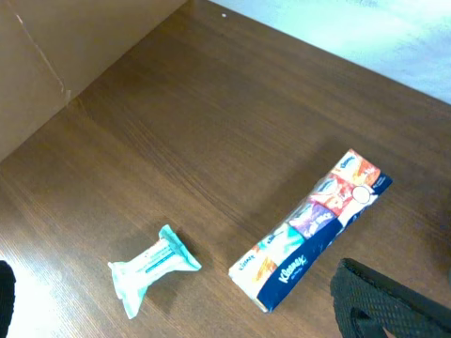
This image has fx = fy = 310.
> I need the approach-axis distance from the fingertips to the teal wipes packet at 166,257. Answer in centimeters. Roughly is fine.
27 cm.
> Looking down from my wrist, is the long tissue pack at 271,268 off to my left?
No.
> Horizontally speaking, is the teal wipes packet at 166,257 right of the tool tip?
No.
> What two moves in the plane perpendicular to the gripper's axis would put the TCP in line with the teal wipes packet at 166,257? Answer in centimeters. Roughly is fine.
Left: 3 cm / down: 23 cm.
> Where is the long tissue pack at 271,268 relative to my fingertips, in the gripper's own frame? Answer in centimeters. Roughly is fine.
Right: 11 cm / down: 22 cm / forward: 23 cm.
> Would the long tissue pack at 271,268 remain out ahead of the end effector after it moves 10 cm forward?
Yes.
